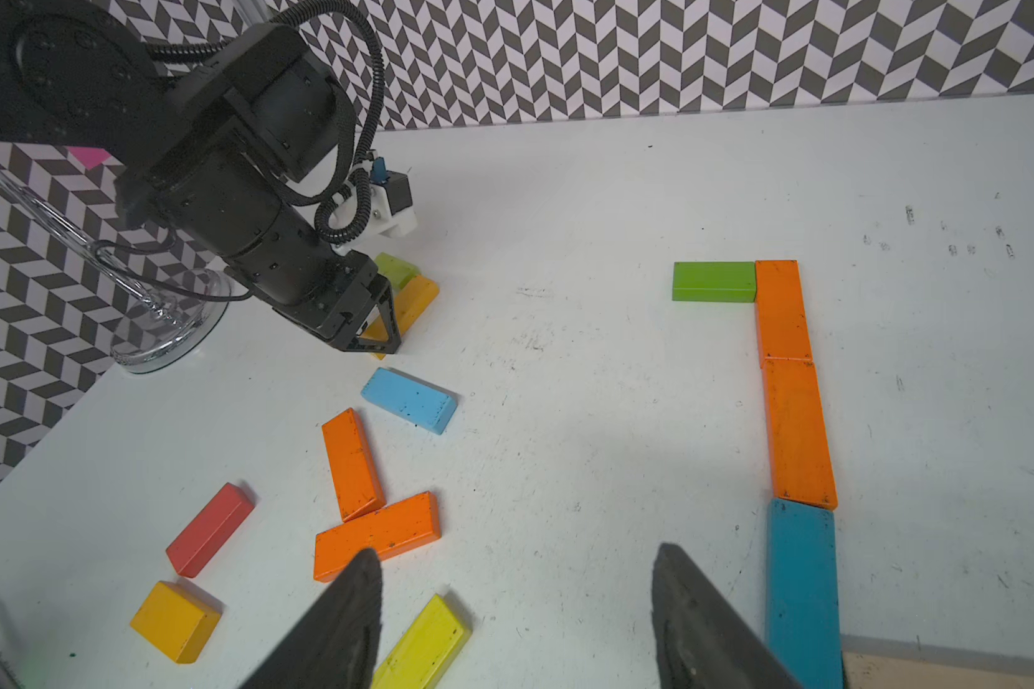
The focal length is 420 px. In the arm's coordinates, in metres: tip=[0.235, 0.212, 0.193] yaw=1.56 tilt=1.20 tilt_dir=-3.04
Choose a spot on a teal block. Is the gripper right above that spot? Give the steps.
Teal block: pixel (801, 589)
Where the gripper would land: (598, 658)
Offset right in the image ~ 0.105 m
Offset up in the image ~ 0.022 m
Image right, in the arm's axes = (cos(yaw), sin(yaw)) = (cos(1.56), sin(1.56)) = (0.011, 1.000)
Image up, in the arm's axes = (-sin(yaw), cos(yaw)) = (-1.000, 0.011)
Move = offset right * image right + offset up * image up = 0.105 * (0.011, 1.000) + 0.022 * (-1.000, 0.011) = (-0.021, 0.105) m
Target = tip + move = (0.235, 0.212) + (-0.021, 0.105) = (0.214, 0.317) m
Length of the move = sqrt((-0.021)**2 + 0.105**2) = 0.107 m
Lined up (within 0.02 m)? 0.107 >= 0.02, so no
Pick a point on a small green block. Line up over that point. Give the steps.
Small green block: pixel (715, 281)
Where the gripper would land: (598, 658)
Offset right in the image ~ 0.128 m
Offset up in the image ~ 0.218 m
Image right, in the arm's axes = (cos(yaw), sin(yaw)) = (cos(1.56), sin(1.56)) = (0.011, 1.000)
Image up, in the arm's axes = (-sin(yaw), cos(yaw)) = (-1.000, 0.011)
Move = offset right * image right + offset up * image up = 0.128 * (0.011, 1.000) + 0.218 * (-1.000, 0.011) = (-0.217, 0.130) m
Target = tip + move = (0.235, 0.212) + (-0.217, 0.130) = (0.018, 0.342) m
Length of the move = sqrt((-0.217)**2 + 0.130**2) = 0.253 m
Lined up before the move (within 0.02 m)? 0.253 >= 0.02, so no
